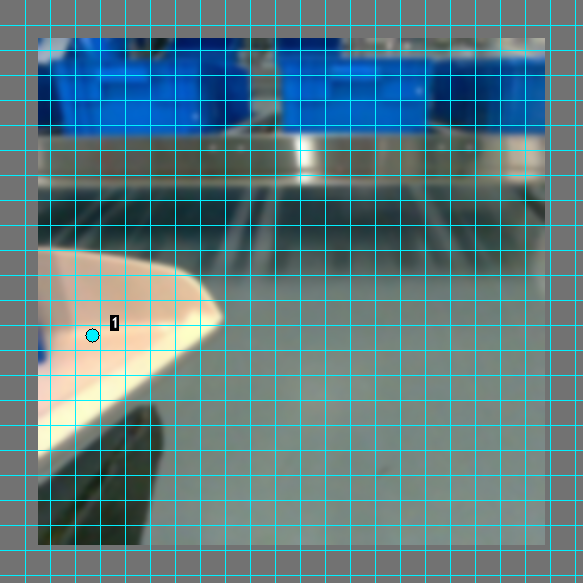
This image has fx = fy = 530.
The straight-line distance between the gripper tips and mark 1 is 0.23m.
